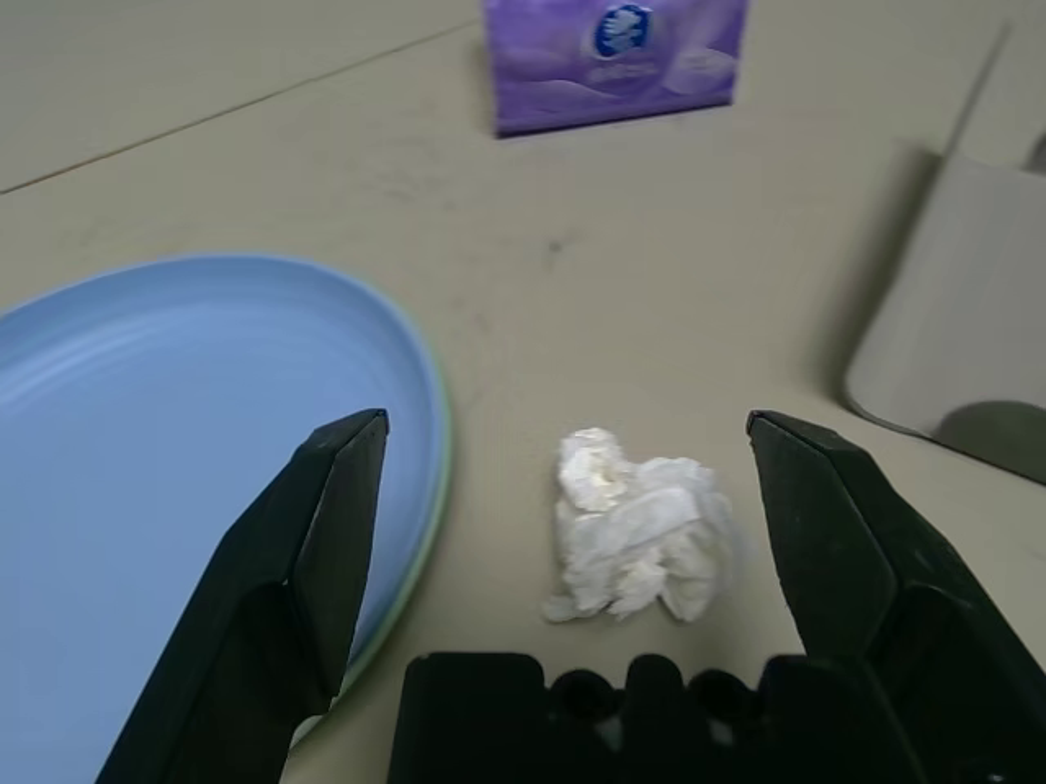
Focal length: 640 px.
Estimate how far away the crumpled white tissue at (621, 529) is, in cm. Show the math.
Actual size ≈ 4.5 cm
Endpoints: (554, 523), (733, 540)
Size in pixels = √((733 − 554)² + (540 − 523)²) = 180 px
Distance = focal length × actual size ÷ size in pixels = 640 × 4.5 ÷ 180 = 16.0 cm
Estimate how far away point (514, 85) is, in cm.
29.3
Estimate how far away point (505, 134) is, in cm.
31.5
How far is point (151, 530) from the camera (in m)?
0.187
